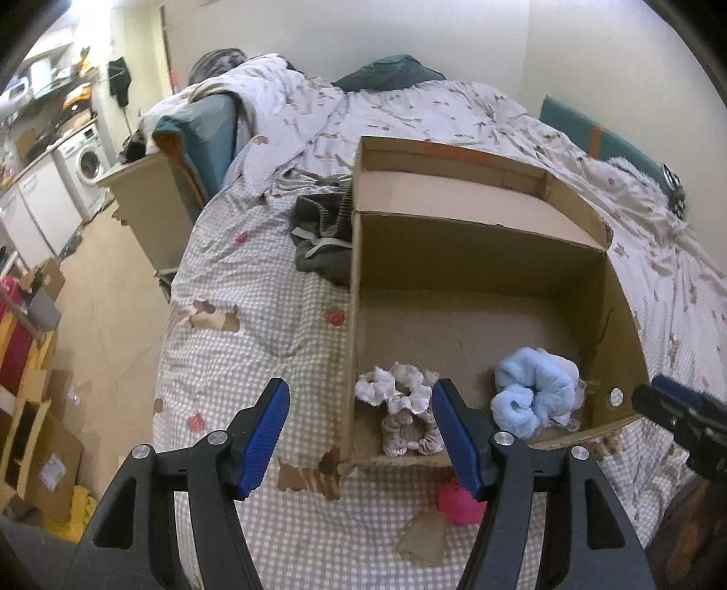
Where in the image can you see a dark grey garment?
[323, 241]

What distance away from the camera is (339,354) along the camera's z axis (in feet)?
0.91

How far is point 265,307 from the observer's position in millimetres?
307

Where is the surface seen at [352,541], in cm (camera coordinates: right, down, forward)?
(-0.6, 18.1, 16.2)

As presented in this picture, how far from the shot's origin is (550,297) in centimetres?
30.4

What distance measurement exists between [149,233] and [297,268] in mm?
708

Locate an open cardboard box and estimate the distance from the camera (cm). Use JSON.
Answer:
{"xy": [491, 268], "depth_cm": 26.6}

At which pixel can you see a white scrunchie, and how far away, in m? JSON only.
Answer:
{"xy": [395, 386], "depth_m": 0.232}

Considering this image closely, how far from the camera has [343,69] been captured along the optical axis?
3.431ft

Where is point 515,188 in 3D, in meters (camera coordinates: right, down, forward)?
(0.237, -0.184, 0.351)

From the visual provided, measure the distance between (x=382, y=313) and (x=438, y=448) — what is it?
0.15 m

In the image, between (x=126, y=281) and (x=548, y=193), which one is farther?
(x=126, y=281)

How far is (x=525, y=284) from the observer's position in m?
0.29

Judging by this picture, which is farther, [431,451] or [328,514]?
[431,451]

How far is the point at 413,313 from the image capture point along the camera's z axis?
29.1 centimetres

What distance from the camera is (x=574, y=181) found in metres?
0.57

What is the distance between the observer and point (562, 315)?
297 millimetres

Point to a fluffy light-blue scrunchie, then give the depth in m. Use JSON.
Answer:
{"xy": [532, 390], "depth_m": 0.215}

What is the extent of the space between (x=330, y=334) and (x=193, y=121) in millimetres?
404

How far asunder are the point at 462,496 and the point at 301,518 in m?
0.13

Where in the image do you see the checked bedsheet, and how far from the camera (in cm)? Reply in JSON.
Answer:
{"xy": [255, 318], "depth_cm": 29.8}

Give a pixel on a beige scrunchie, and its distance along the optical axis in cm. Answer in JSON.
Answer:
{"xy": [409, 436], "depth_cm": 22.5}

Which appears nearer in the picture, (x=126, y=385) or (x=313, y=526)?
(x=313, y=526)
